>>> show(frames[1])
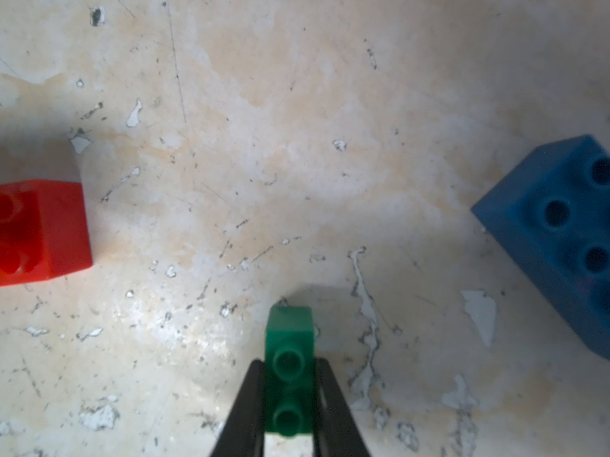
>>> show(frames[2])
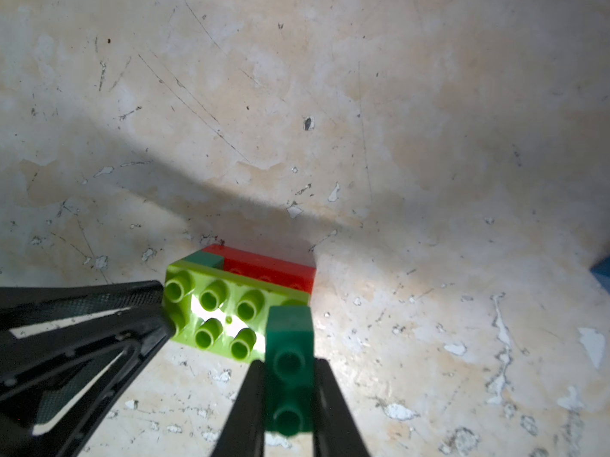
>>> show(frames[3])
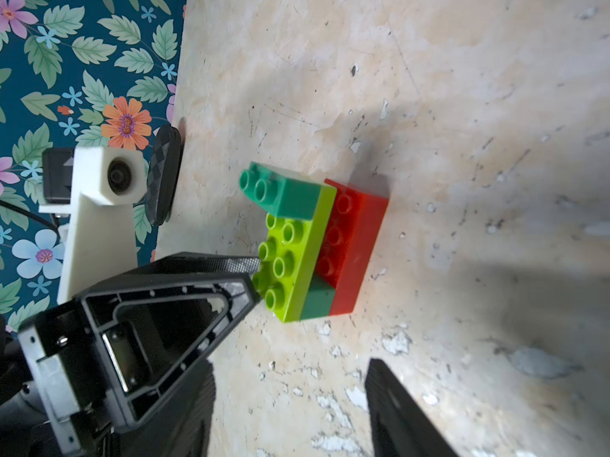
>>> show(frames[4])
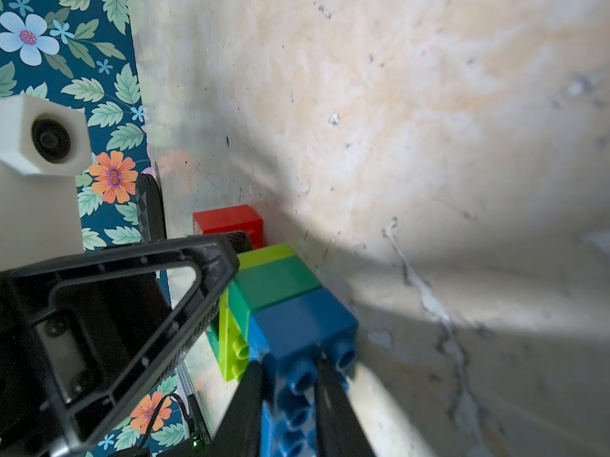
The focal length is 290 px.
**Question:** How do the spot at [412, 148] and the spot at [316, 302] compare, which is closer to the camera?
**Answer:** spot at [412, 148]

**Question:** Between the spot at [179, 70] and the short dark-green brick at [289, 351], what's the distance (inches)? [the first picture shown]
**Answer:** 3.9

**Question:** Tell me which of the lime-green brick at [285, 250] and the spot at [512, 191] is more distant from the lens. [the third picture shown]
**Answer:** lime-green brick at [285, 250]

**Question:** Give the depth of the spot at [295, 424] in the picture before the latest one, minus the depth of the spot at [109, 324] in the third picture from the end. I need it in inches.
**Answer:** 3.7

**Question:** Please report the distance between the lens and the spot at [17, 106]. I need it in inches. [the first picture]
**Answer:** 4.0

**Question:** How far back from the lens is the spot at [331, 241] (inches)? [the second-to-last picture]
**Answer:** 5.6

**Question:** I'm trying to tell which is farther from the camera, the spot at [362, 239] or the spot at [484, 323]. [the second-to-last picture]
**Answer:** spot at [362, 239]

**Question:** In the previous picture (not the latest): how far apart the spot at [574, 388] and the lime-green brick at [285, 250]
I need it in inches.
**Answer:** 4.1

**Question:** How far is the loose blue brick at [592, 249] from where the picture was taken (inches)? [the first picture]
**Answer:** 3.6

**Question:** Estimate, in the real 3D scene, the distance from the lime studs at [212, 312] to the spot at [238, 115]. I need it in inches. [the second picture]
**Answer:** 3.9

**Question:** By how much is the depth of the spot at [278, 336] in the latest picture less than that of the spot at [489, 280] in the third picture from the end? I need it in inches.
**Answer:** 2.7

